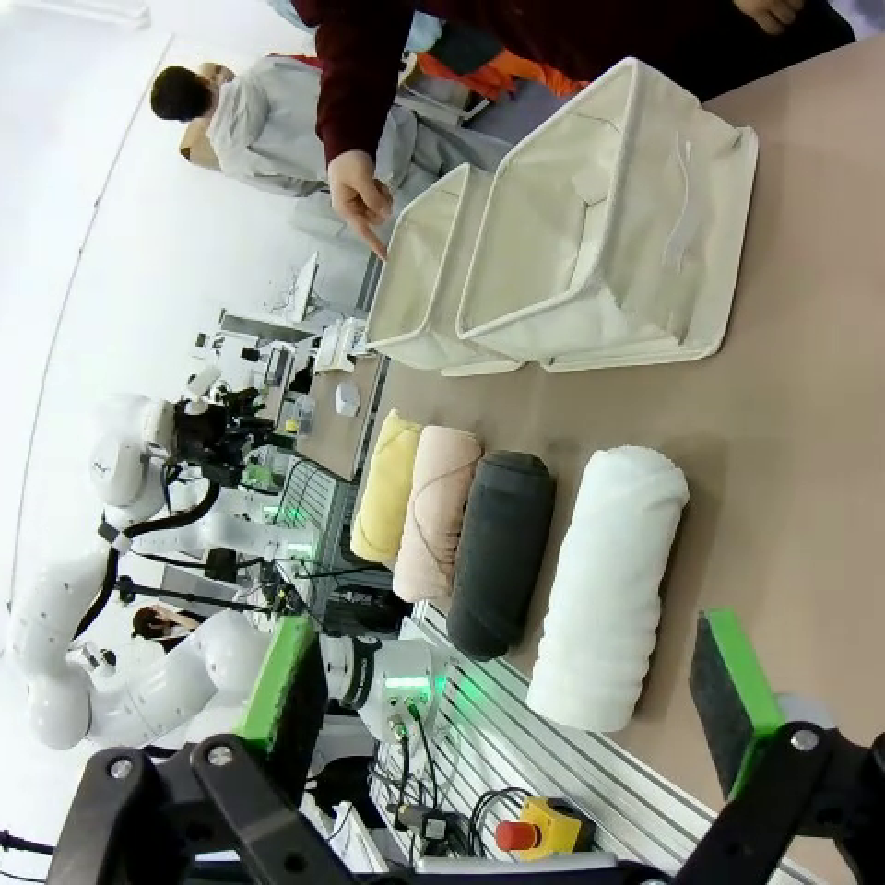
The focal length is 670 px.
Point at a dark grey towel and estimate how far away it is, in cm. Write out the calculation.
Location: (509, 506)
Endpoints: (478, 659), (521, 453)
Apparent size = √((521 - 478)² + (659 - 453)²) = 210 px
Physical size ≈ 20.9 cm
Distance from the camera = focal length × physical size / apparent size = 670 × 20.9 / 210 = 66.7 cm
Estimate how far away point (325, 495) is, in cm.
218.9
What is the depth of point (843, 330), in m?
0.413
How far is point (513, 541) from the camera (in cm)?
63.5
